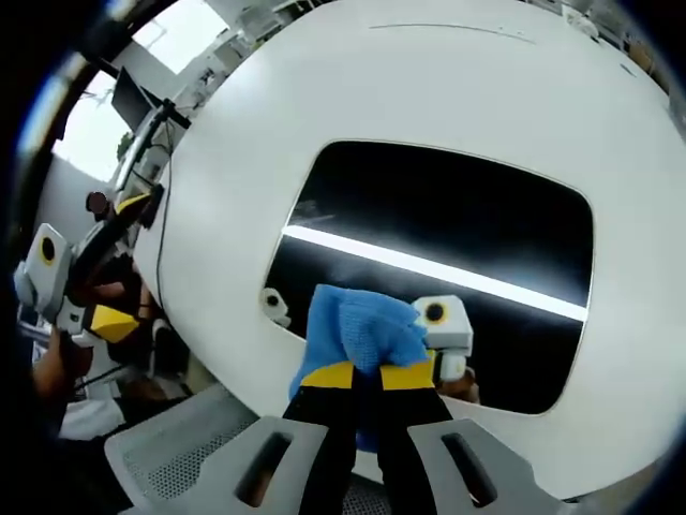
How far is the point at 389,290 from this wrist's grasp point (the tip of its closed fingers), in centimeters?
4.0

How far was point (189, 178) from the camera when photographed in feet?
0.949

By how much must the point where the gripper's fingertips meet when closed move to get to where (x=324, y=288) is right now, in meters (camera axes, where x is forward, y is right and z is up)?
(0.000, -0.030, 0.041)

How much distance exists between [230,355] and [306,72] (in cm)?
38.8

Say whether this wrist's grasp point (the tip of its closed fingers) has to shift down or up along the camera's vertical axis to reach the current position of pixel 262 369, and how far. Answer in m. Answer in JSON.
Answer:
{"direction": "down", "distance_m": 0.033}

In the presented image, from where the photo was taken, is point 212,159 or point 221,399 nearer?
point 221,399

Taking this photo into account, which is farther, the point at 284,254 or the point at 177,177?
the point at 177,177

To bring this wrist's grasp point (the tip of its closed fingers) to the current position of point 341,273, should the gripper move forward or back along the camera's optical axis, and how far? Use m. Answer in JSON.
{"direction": "forward", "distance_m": 0.022}

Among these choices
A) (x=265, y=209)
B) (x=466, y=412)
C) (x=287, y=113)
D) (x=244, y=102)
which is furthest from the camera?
(x=244, y=102)

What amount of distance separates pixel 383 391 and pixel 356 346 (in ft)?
0.088

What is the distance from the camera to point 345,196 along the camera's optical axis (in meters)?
0.162

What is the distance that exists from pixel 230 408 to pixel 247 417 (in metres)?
0.018

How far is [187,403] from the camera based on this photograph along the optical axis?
5.20 inches

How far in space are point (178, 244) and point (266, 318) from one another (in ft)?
0.711

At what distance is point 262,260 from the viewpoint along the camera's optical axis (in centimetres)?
18.2

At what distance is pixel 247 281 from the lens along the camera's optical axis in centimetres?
18.3

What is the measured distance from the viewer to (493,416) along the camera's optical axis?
0.097 metres

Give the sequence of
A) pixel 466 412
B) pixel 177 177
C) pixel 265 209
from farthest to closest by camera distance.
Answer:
1. pixel 177 177
2. pixel 265 209
3. pixel 466 412

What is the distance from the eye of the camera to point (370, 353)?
100 mm

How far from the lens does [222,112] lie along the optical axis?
12.72 inches

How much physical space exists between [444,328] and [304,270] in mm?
101

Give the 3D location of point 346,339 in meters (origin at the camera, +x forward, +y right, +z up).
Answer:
(0.105, -0.005, -0.037)

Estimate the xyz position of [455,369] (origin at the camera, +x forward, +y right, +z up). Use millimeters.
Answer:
(108, 55, -60)

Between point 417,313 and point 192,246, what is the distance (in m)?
0.273

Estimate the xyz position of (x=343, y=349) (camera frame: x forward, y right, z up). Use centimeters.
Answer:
(11.1, -0.7, -4.5)

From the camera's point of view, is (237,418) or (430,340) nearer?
(430,340)

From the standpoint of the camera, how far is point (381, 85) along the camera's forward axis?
18.9cm
